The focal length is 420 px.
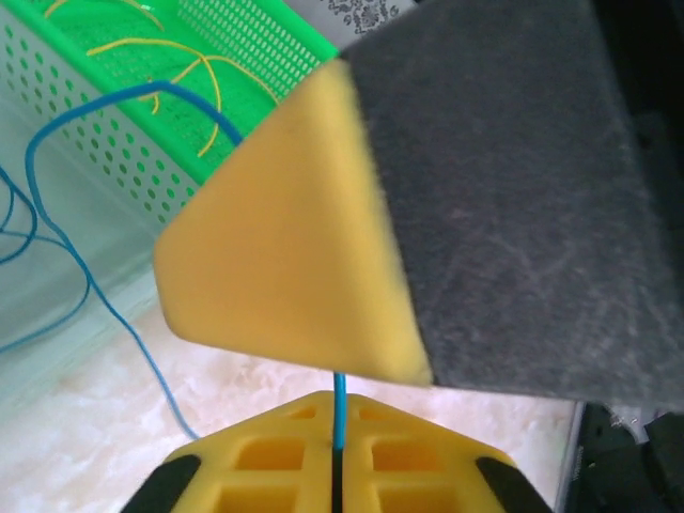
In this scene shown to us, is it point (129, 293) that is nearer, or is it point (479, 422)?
point (129, 293)

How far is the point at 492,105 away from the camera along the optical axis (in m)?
0.044

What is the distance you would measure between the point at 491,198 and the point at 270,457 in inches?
2.25

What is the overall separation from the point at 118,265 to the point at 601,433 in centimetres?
50.7

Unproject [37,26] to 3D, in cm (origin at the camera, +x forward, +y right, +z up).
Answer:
(27.6, -19.7, 15.5)

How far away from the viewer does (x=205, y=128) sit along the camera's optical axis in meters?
0.432

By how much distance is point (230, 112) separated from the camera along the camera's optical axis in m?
0.460

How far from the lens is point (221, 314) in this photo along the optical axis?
0.177 feet

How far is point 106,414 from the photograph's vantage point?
260 millimetres

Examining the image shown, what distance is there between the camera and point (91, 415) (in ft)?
0.839

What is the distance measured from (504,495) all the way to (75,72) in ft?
1.132

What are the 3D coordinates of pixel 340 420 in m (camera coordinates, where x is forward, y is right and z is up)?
(0.072, 0.001, -0.027)

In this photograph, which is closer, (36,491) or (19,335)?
(36,491)

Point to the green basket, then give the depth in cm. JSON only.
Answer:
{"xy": [140, 150], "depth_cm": 29.8}

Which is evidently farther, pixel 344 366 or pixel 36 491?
pixel 36 491

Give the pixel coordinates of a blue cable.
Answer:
(339, 410)

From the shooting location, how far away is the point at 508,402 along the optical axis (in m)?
0.427

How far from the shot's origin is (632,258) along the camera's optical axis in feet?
0.144

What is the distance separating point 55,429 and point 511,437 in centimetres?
37.7
